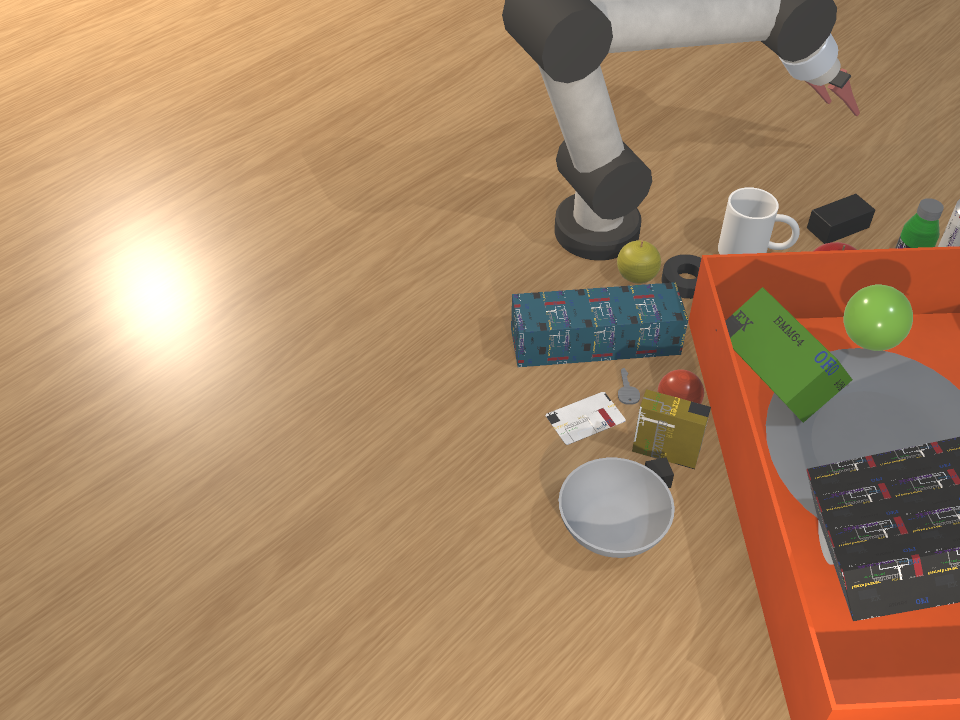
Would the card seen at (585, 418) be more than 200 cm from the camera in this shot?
no
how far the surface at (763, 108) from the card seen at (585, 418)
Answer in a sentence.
The real-world distance between the surface at (763, 108) and the card seen at (585, 418) is approximately 75 cm.
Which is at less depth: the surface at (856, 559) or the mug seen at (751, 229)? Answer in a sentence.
Between the surface at (856, 559) and the mug seen at (751, 229), the one closer to the camera is the surface at (856, 559).
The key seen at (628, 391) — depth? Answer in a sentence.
The estimated depth of the key seen at (628, 391) from the camera is 135 cm.
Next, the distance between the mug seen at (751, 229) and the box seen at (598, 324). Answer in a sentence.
The 3D distance between the mug seen at (751, 229) and the box seen at (598, 324) comes to 29 cm.
